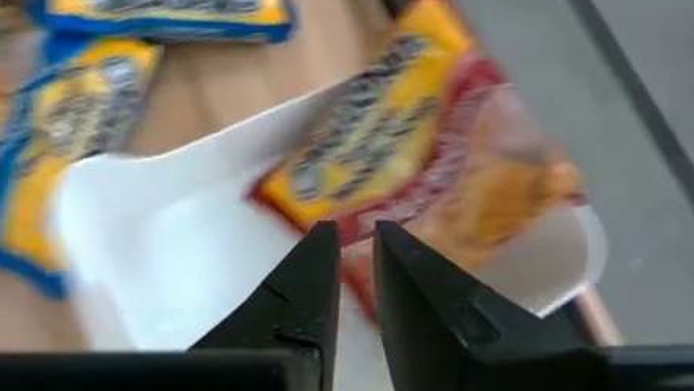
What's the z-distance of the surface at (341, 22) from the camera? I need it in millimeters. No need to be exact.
328 millimeters
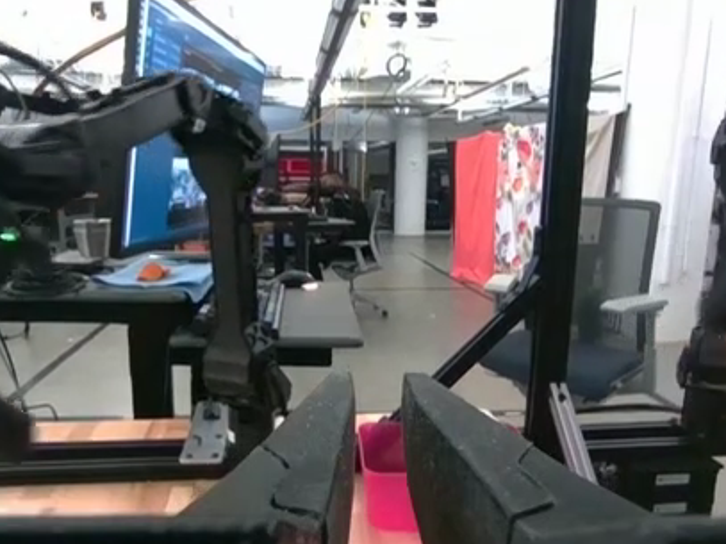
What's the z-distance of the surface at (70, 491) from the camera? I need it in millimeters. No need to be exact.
615 millimeters
